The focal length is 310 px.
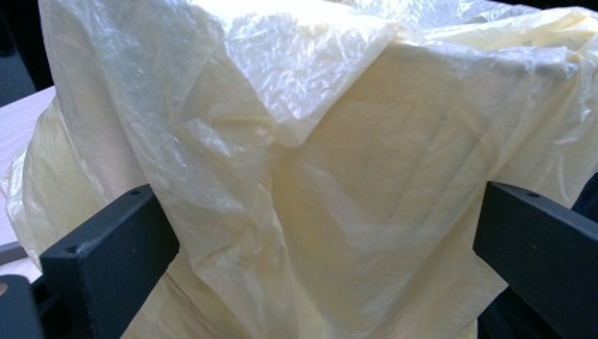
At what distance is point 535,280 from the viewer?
0.253 ft

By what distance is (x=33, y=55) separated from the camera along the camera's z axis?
131.1 cm

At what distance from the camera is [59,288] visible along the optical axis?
5.7 centimetres

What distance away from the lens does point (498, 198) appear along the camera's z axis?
0.089m

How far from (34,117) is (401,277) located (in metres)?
0.557

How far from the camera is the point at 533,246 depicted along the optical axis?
7.8cm

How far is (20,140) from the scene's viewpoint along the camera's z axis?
404 mm

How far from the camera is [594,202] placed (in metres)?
0.331

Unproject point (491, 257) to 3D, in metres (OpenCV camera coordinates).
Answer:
(0.058, 0.026, 0.091)

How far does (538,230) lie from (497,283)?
0.042 m

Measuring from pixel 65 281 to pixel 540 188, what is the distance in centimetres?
12.6

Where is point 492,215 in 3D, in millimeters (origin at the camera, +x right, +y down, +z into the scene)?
(58, 14, 91)

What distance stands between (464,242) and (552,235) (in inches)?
1.62

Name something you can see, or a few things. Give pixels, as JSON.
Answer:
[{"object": "bag", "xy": [318, 177]}]

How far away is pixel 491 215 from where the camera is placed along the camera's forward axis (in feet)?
0.301
